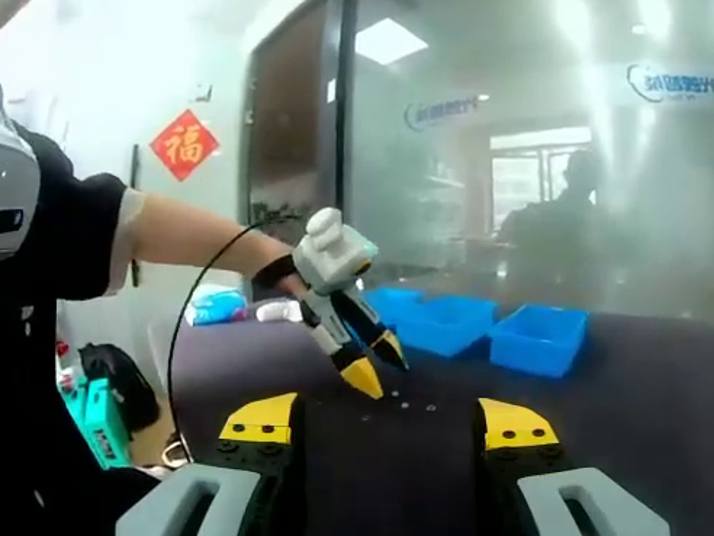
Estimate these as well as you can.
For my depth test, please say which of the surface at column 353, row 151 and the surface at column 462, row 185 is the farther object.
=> The surface at column 353, row 151 is the farther one.
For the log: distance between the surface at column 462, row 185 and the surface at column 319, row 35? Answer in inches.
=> 44.4 inches or so.
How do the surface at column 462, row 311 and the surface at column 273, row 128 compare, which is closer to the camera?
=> Going with the surface at column 462, row 311.
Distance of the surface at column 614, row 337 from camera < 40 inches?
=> Yes.
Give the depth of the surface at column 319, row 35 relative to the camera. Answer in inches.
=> Close to 46.8 inches.
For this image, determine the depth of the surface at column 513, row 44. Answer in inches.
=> Estimated at 21.9 inches.
